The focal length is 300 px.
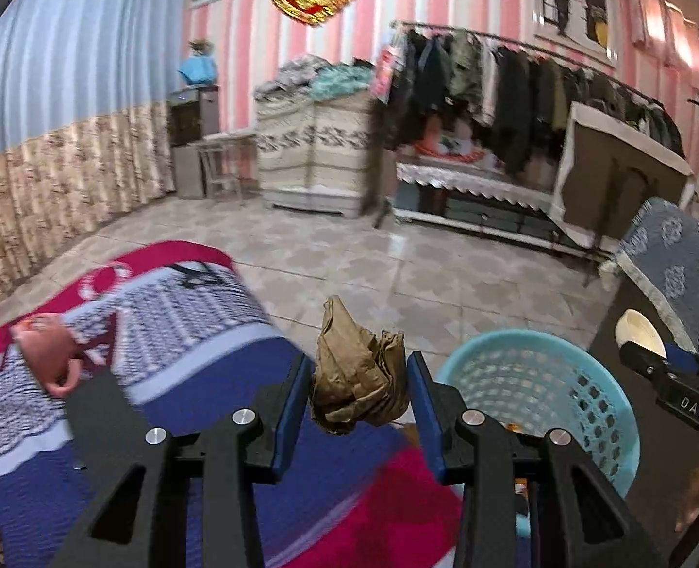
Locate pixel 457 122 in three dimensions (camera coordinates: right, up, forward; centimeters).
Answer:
(71.6, 109.4, 171.8)

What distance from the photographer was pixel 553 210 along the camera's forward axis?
1348 mm

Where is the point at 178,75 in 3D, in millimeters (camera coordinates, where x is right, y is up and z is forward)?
(-1596, 1935, 1938)

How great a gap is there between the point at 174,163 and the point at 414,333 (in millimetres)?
2511

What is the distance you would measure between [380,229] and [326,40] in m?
1.528

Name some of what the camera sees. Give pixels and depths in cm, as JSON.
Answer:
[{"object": "crumpled brown paper bag", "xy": [357, 373], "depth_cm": 10.8}, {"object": "teal basket", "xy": [542, 380], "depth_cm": 31.9}]

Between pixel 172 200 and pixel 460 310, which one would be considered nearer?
pixel 460 310

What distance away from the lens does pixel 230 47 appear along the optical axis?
182.6cm

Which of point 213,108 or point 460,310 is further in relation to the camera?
point 213,108

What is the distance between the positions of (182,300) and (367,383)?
0.941 feet

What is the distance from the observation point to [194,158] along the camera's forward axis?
214.9cm

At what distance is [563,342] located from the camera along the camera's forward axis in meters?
0.294

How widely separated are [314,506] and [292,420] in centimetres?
12.7

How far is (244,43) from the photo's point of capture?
1.791 metres

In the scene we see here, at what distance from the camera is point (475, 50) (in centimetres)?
116.8

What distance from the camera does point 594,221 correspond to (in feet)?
4.104

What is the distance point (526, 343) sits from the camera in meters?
0.311

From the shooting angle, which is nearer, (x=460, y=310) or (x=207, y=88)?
(x=460, y=310)
